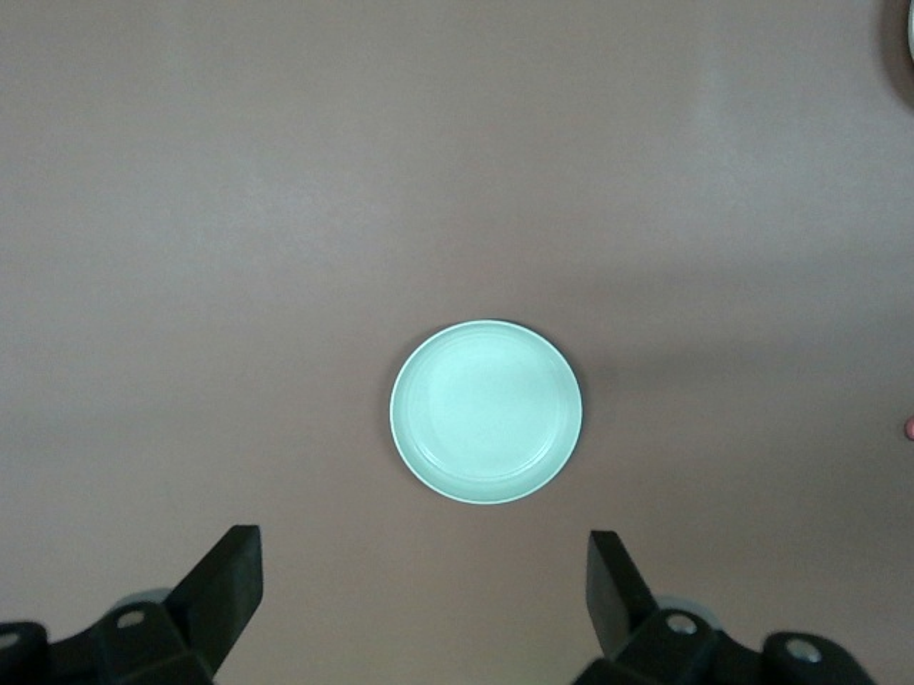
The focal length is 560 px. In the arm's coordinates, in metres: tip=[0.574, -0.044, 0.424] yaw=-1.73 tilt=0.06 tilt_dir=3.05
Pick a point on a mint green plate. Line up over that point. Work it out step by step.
Mint green plate: at (487, 396)
Where the gripper would land: (450, 348)
Offset right in the image: about 0.039 m
Offset up in the image: about -0.053 m
Image right, in the arm's axes = (cos(yaw), sin(yaw)) = (cos(-1.73), sin(-1.73)) = (-0.159, -0.987)
Image up, in the arm's axes = (-sin(yaw), cos(yaw)) = (0.987, -0.159)
Move = offset right * image right + offset up * image up = 0.039 * (-0.159, -0.987) + (-0.053) * (0.987, -0.159) = (-0.059, -0.030) m
New position = tip + move = (0.574, -0.044) + (-0.059, -0.030) = (0.515, -0.074) m
Length of the move = sqrt((-0.059)^2 + (-0.030)^2) = 0.066 m
Already lined up (within 0.02 m)? 0.066 >= 0.02, so no
